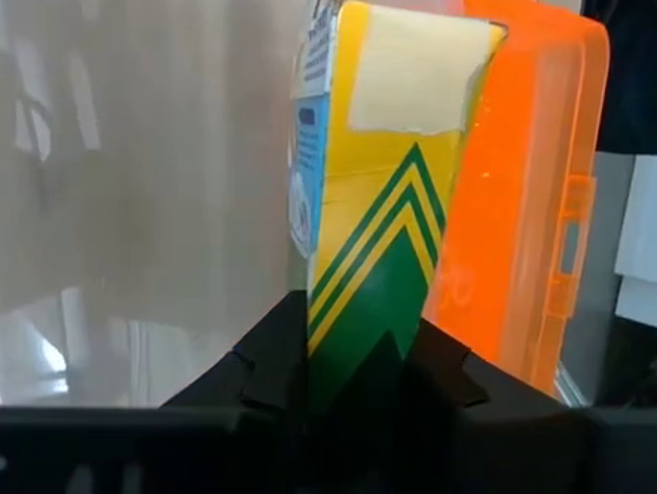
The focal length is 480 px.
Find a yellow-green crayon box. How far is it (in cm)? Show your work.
Location: (393, 61)
Endpoints: (308, 355), (410, 10)
Apparent span = √((410 − 308)² + (355 − 10)²) = 360 px
Actual span ≈ 5.0 cm
Depth = focal length × actual span / apparent span = 480 × 5.0 / 360 = 6.7 cm
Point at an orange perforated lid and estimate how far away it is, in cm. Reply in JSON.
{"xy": [501, 299], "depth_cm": 24.6}
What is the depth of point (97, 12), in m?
0.114
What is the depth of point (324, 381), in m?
0.073
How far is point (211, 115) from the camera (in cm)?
13.7
